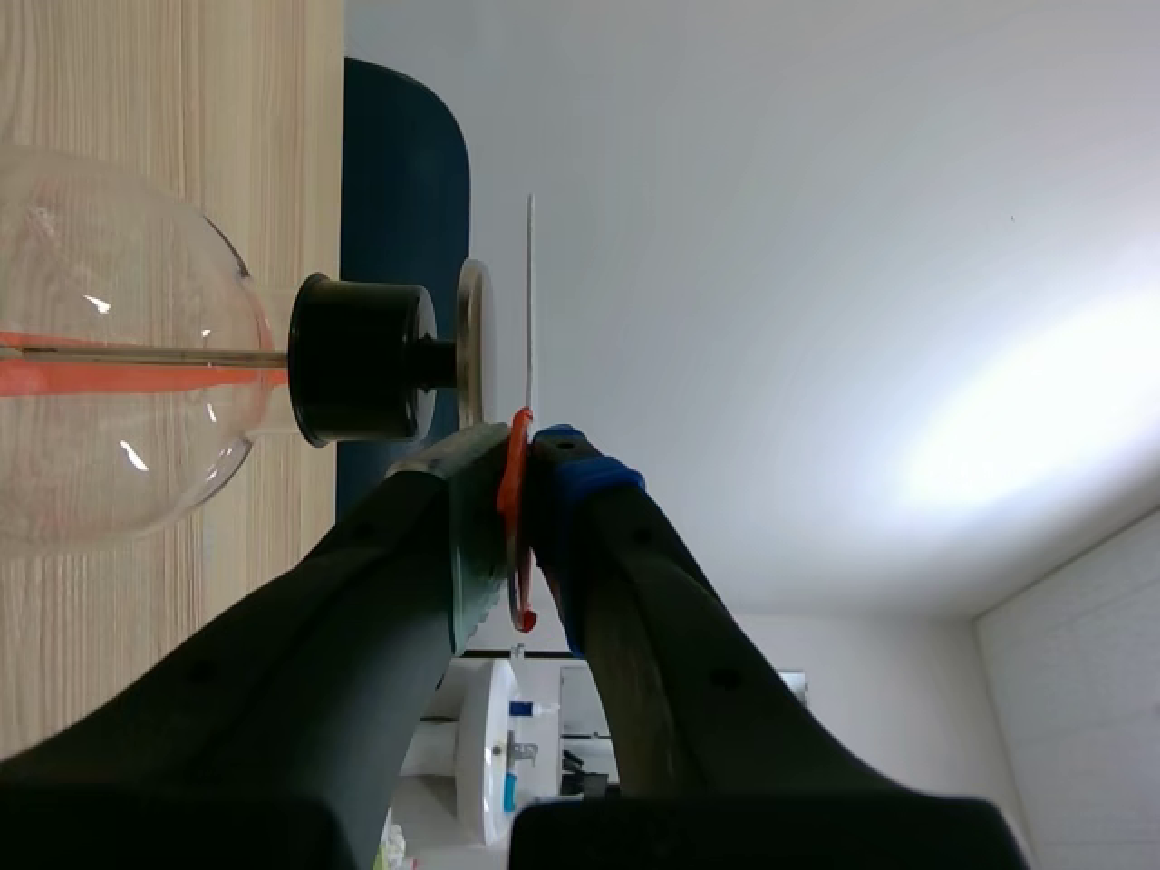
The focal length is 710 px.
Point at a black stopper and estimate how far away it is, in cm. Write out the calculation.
Location: (368, 361)
Edge pixels: (289, 359), (454, 359)
Apparent size = 454 − 289 = 165 px
Physical size ≈ 3.4 cm
Distance = focal length × physical size ÷ apparent size = 710 × 3.4 ÷ 165 = 14.6 cm
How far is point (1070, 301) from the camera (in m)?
1.200
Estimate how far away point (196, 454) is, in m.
0.159
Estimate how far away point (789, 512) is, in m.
1.849
